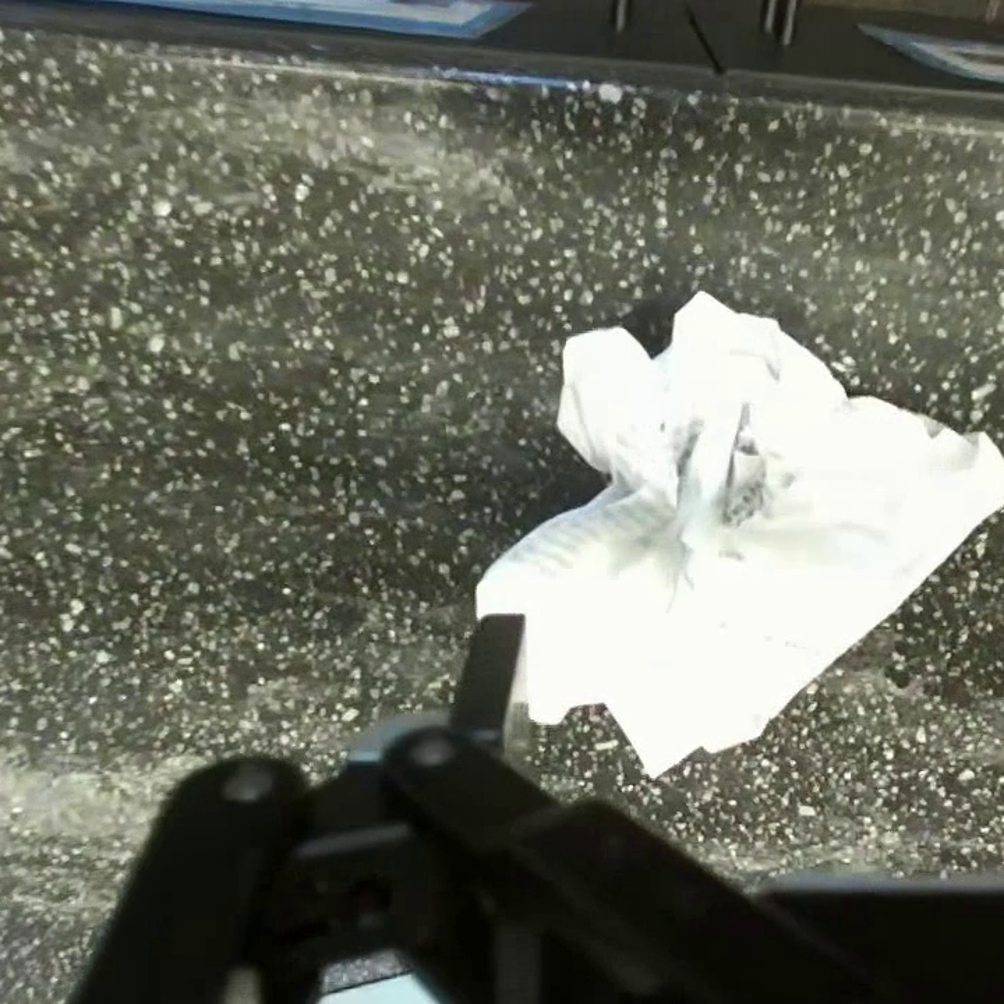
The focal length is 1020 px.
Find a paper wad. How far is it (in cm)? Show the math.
Location: (746, 557)
Endpoints: (620, 730), (818, 360)
Apparent size = sqrt((818 - 620)**2 + (730 - 360)**2) = 420 px
Physical size ~ 9.5 cm
Distance from the camera = focal length * physical size / apparent size = 1020 * 9.5 / 420 = 23.1 cm
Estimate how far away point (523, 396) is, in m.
0.242
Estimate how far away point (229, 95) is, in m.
0.211
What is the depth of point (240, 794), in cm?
10.4
